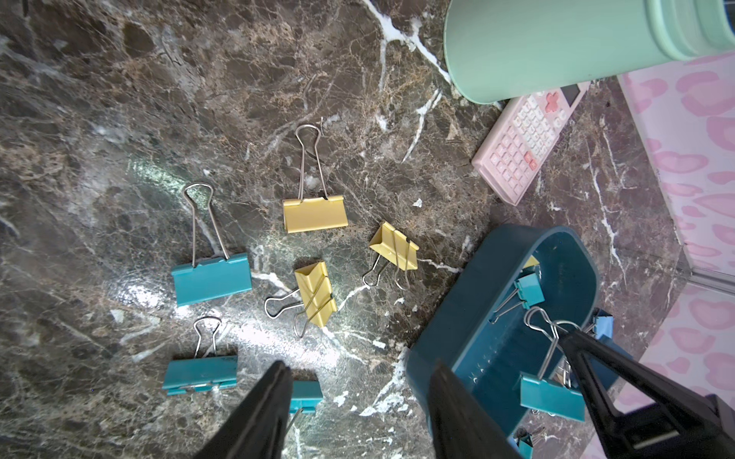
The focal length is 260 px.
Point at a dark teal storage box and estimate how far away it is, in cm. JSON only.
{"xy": [486, 352], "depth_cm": 35.7}
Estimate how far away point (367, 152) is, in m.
0.230
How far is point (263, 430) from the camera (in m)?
0.067
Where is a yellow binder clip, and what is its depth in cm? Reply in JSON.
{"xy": [310, 214], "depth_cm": 21.1}
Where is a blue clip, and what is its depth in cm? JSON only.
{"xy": [307, 396], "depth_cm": 24.4}
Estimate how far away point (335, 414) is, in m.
0.284
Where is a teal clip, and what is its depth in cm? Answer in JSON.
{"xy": [218, 278], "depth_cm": 19.2}
